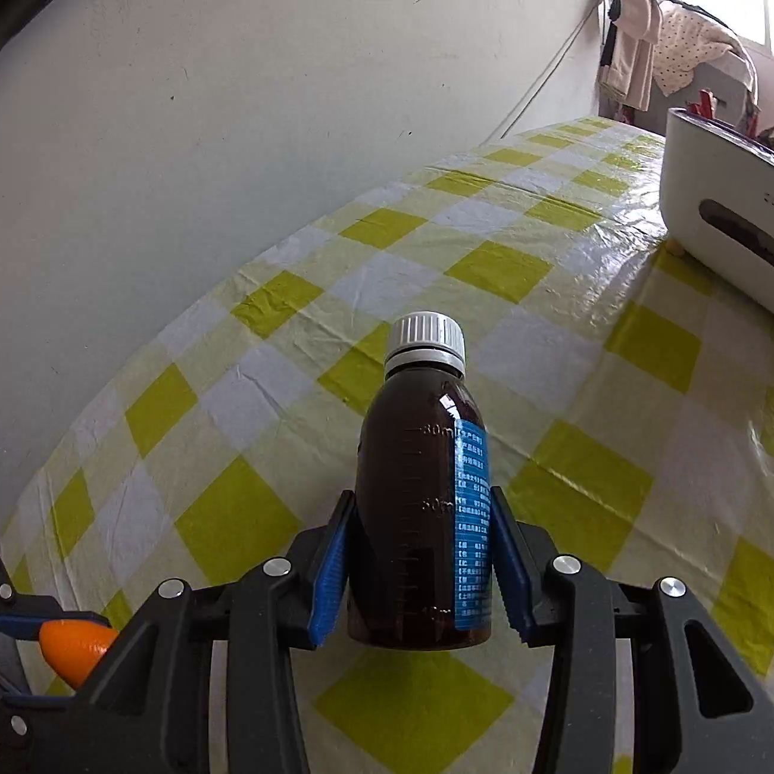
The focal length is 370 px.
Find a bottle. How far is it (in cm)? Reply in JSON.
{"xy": [420, 562], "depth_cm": 8.8}
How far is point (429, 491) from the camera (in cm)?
9.7
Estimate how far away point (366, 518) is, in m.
0.100
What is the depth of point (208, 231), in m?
0.397
